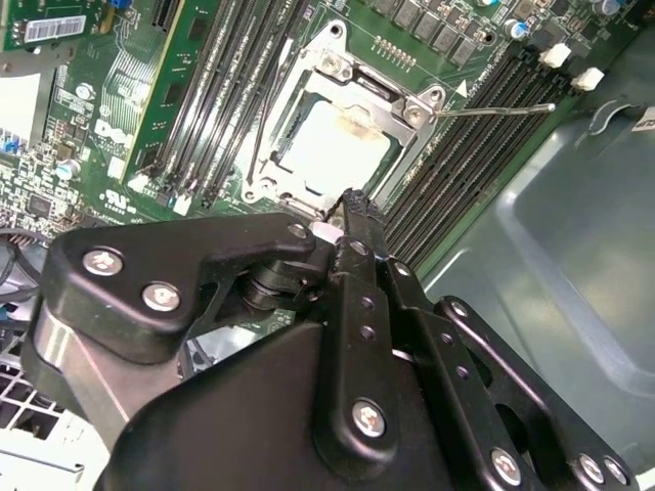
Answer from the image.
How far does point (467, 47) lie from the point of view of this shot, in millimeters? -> Approx. 179 millimeters.
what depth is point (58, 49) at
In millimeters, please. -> Approx. 154 millimeters.
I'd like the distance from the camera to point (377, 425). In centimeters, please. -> Approx. 6.2 centimeters.
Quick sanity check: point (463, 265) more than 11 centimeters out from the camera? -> Yep.
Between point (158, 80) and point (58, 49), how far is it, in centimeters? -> Approx. 3.7 centimeters.
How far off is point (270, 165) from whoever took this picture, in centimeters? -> Approx. 21.0 centimeters.
